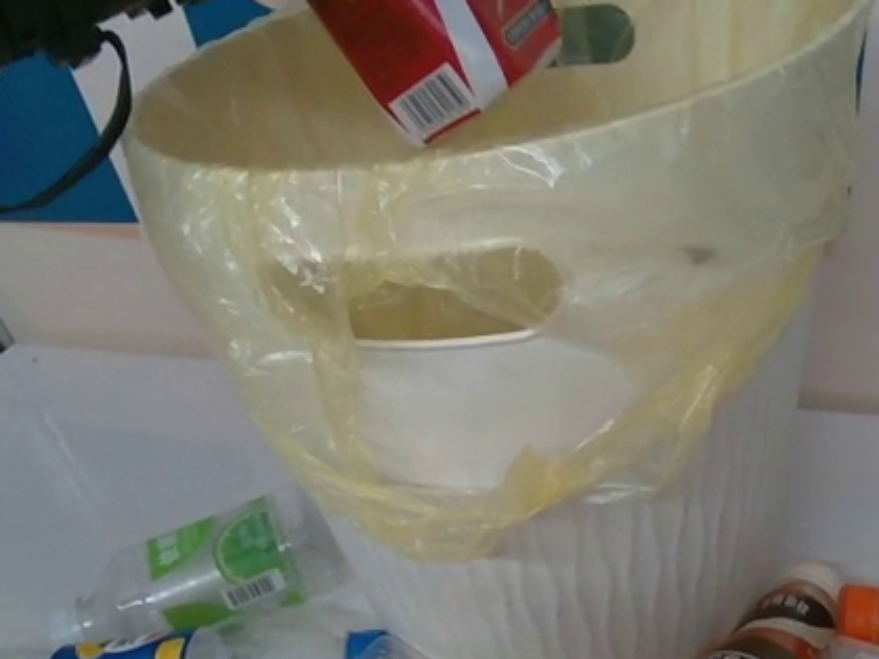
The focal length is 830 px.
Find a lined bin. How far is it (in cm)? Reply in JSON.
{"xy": [647, 490], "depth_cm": 24.3}
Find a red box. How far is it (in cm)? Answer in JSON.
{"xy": [437, 7], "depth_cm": 28.0}
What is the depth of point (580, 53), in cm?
41.5
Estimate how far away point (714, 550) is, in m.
0.333
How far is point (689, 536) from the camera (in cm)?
31.6
